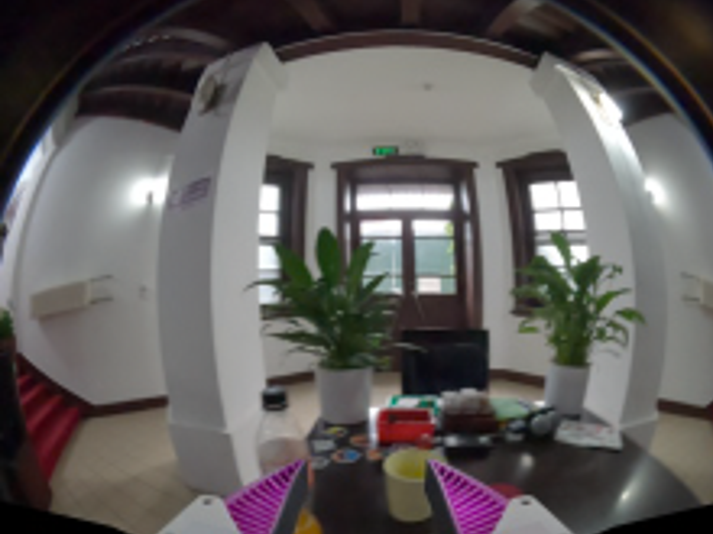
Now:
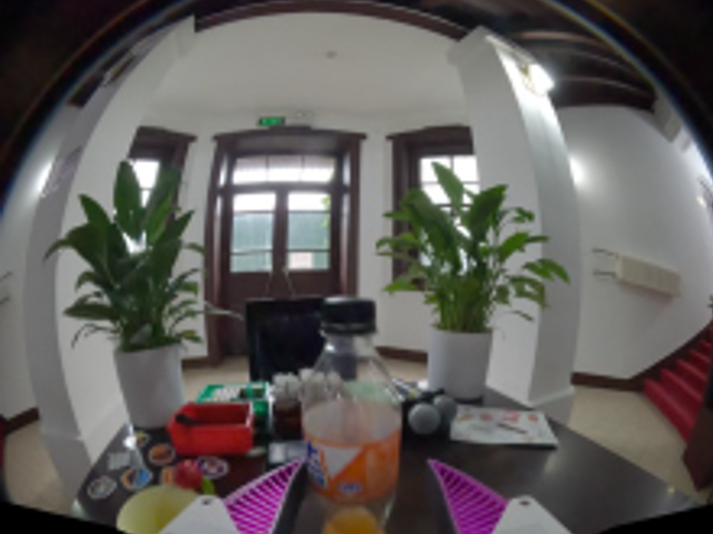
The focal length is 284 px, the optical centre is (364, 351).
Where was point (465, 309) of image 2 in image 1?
[573, 348]
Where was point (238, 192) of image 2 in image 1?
[364, 218]
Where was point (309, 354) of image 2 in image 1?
[451, 376]
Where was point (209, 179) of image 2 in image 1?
[334, 206]
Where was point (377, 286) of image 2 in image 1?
[500, 311]
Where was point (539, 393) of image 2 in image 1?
[629, 417]
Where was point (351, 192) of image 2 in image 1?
[471, 219]
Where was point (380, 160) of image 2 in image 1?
[494, 187]
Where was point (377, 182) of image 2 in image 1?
[494, 210]
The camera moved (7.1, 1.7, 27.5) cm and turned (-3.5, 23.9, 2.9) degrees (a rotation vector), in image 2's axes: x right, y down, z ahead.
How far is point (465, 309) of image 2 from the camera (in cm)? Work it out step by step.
In image 1: (573, 348)
Lens distortion: too large to triangulate
Depth ≈ 63.0 cm
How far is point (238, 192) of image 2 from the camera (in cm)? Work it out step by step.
In image 1: (364, 218)
Lens distortion: too large to triangulate
Depth ≈ 300.4 cm
